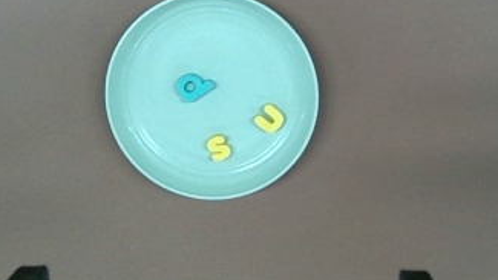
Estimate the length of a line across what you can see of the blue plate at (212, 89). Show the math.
Physical span: about 19.9 cm
Opposite edges: (106, 95), (317, 95)
Apparent span = 317 - 106 = 211 px
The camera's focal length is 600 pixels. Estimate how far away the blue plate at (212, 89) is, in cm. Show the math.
Depth = focal length * physical span / apparent span = 600 * 19.9 / 211 = 56.6 cm
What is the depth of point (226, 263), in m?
0.608
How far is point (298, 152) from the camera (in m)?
0.563
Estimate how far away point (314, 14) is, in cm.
56.3
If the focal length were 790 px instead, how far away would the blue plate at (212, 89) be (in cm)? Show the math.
Depth = focal length * physical span / apparent span = 790 * 19.9 / 211 = 74.5 cm
